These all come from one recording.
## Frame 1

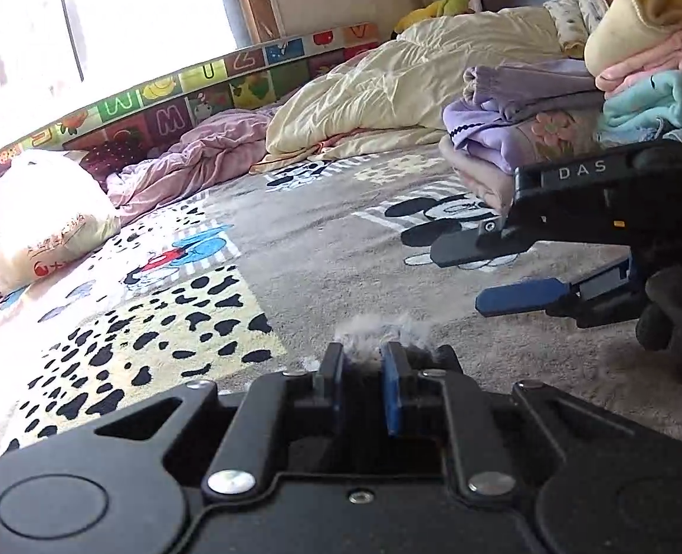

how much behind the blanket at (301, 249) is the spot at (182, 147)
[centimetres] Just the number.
80.6

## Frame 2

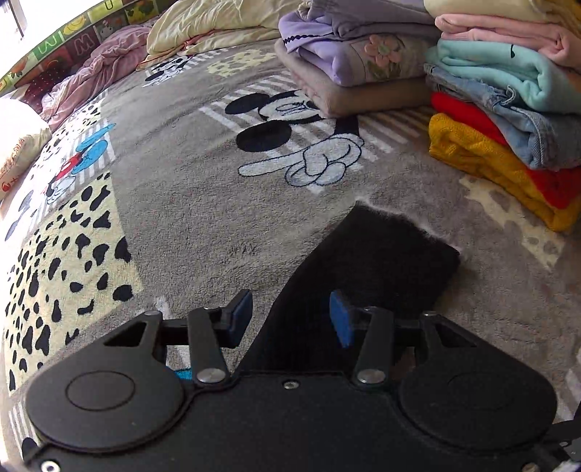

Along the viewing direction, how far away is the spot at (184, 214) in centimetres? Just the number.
25.6

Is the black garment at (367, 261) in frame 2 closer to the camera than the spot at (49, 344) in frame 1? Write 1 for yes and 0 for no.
1

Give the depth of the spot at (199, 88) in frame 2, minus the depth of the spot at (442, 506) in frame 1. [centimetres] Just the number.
38.6

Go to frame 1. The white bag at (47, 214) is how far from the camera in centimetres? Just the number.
89.6

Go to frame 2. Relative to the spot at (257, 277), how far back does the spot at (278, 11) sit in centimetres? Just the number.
30.4

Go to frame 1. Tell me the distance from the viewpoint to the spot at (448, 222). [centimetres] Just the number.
47.3

